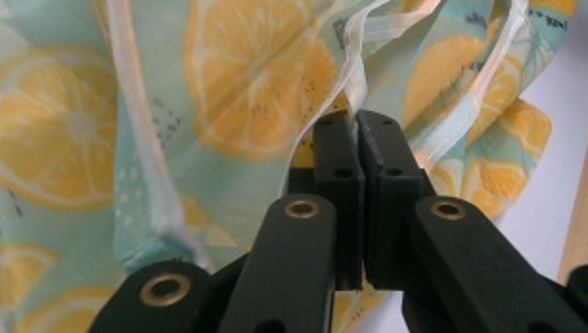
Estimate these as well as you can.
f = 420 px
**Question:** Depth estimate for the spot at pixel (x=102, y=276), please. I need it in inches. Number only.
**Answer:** 4

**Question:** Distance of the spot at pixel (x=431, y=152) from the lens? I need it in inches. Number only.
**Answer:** 6

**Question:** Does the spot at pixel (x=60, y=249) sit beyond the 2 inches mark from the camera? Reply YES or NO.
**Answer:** YES.

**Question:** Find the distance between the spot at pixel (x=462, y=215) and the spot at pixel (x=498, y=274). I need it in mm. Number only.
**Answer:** 17

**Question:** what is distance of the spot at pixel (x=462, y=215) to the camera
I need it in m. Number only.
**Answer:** 0.07

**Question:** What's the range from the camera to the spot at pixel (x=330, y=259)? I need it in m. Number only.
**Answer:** 0.07

